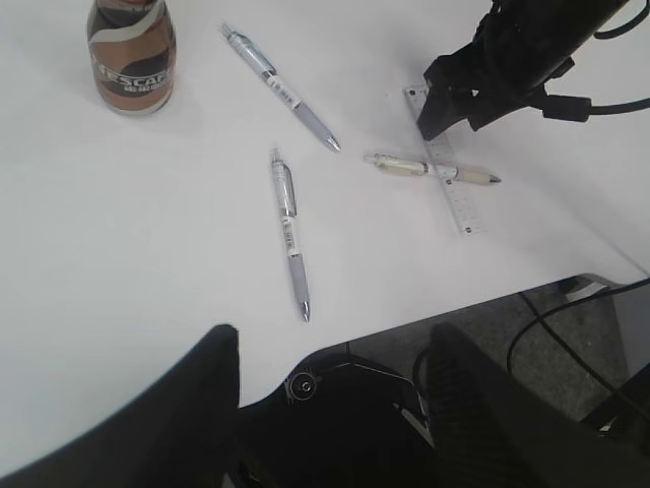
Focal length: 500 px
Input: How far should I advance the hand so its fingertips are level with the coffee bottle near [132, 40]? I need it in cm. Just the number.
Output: 23.0
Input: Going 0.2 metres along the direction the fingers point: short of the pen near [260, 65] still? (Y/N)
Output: Y
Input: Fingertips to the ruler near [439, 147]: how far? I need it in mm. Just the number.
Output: 407
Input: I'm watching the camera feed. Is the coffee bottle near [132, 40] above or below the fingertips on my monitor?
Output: above
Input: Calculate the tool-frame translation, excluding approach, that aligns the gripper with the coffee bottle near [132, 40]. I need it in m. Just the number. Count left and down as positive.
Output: [+0.123, -0.069]
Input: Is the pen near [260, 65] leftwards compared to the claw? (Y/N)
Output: Y
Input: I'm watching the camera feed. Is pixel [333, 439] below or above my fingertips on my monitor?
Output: below
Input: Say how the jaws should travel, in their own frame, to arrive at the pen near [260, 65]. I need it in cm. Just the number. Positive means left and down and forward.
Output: [+6.2, -4.7, +36.4]
